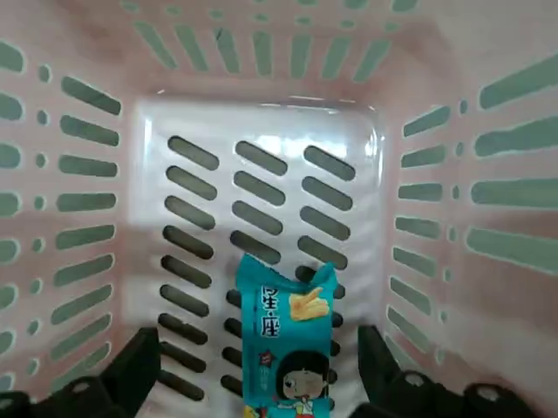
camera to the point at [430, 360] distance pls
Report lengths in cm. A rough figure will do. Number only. 14
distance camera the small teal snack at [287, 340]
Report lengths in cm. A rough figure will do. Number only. 17
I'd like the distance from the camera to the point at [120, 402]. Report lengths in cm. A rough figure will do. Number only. 11
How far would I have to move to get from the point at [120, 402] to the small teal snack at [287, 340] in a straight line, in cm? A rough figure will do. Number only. 8
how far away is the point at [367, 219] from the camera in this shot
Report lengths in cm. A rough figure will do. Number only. 21
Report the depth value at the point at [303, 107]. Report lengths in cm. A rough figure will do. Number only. 20
